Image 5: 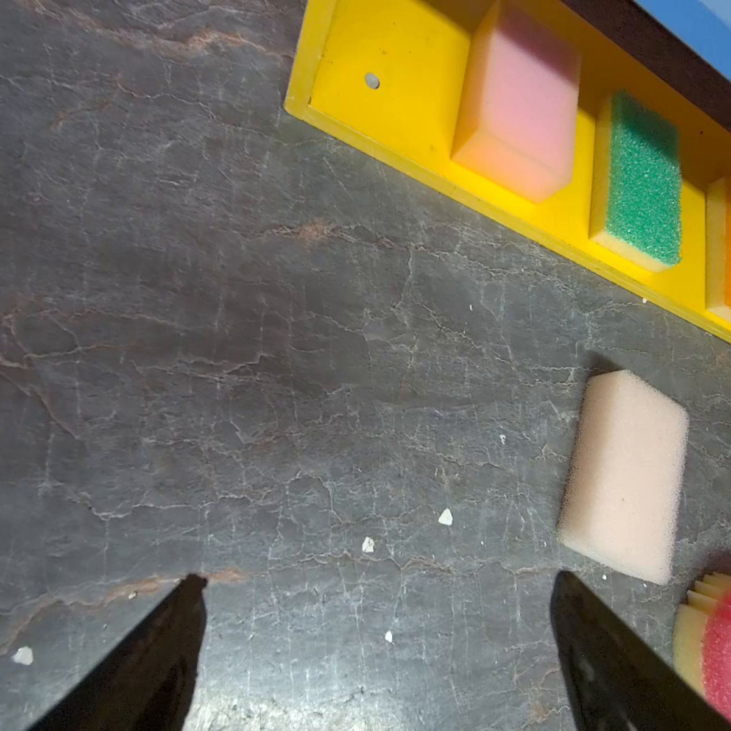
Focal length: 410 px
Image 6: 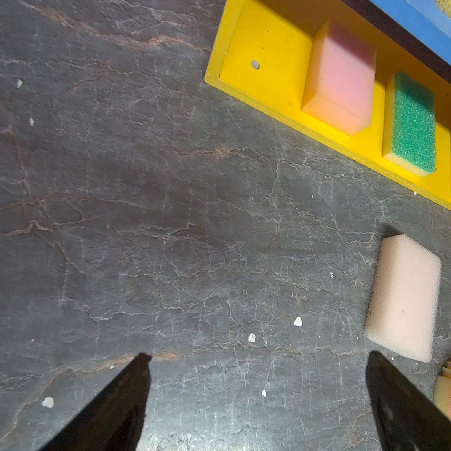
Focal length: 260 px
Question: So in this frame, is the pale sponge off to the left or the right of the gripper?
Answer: right

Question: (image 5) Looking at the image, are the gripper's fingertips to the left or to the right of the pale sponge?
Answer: left

